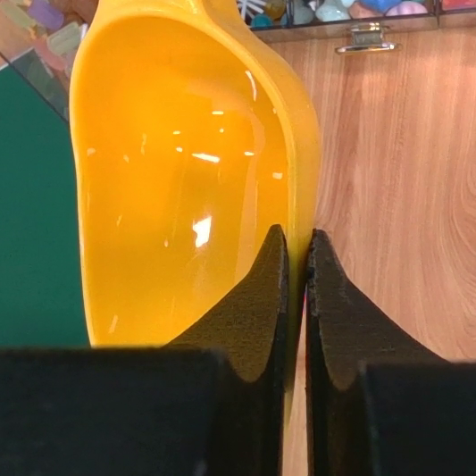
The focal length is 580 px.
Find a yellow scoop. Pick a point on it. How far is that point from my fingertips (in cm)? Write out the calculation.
Where the fingertips would meet: pixel (299, 245), depth ≈ 14.9 cm
Yellow scoop: pixel (189, 111), depth ≈ 15.4 cm
Forward = object depth − fingertip depth = 15.4 − 14.9 = 0.5 cm
Right of the fingertips ≈ -2.9 cm
Down from the fingertips ≈ -3.5 cm
Distance = √(forward² + right² + down²) = √(0.5² + (-2.9)² + (-3.5)²) = 4.6 cm
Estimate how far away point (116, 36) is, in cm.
12.6
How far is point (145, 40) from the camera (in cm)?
13.0
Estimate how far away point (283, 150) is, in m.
0.14
